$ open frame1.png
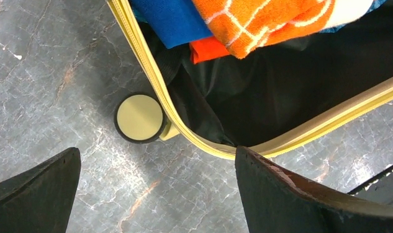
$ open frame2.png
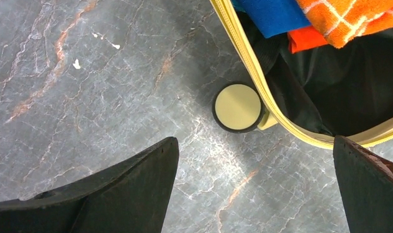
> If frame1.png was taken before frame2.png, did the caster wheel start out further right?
no
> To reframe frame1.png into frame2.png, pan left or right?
left
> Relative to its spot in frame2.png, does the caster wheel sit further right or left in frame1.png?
left
